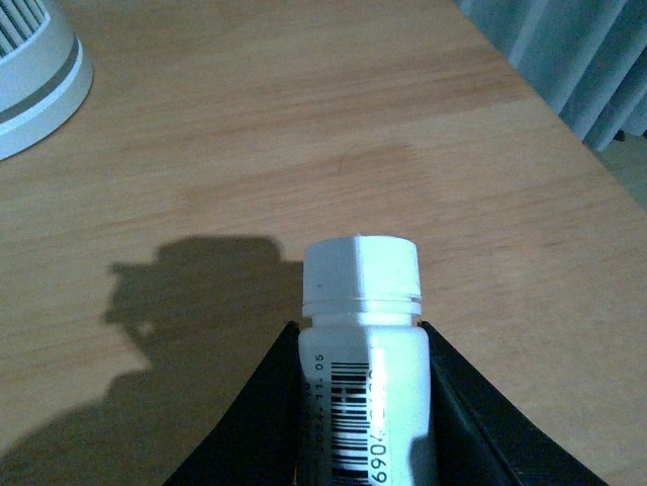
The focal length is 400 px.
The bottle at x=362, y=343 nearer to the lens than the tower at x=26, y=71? yep
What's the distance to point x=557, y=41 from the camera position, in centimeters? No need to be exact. Approximately 66cm.
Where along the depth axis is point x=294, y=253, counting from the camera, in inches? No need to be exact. About 6in from the camera.
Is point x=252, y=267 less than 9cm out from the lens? nope
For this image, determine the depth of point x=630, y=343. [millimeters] Roughly 144mm from the viewpoint.
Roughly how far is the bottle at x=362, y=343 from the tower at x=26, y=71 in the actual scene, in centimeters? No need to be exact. Straight line: 20cm.
